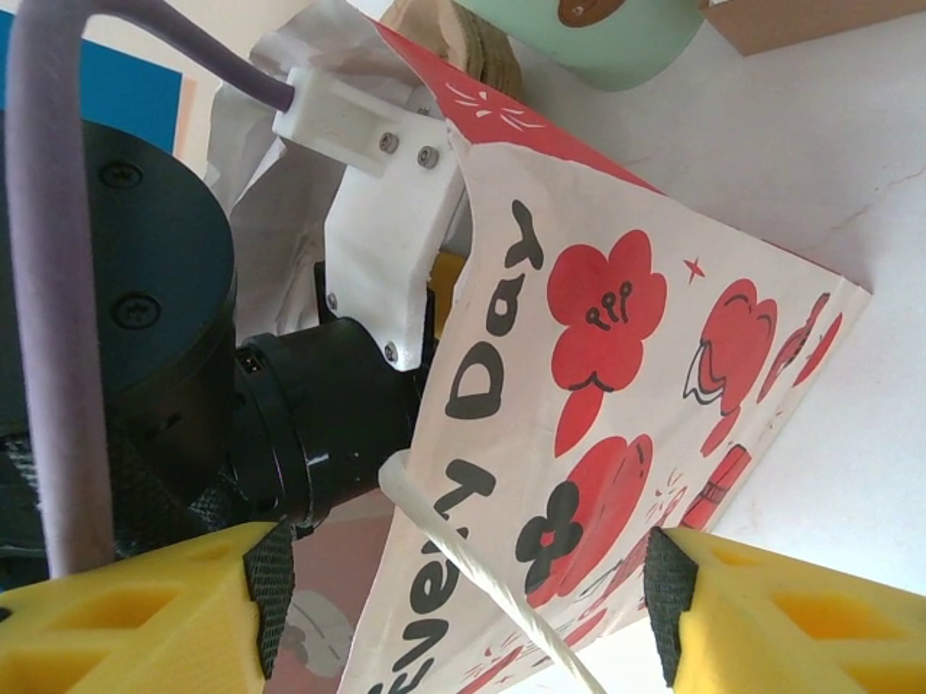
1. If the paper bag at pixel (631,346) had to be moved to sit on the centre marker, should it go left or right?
Left
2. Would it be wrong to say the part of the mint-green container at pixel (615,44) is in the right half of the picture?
No
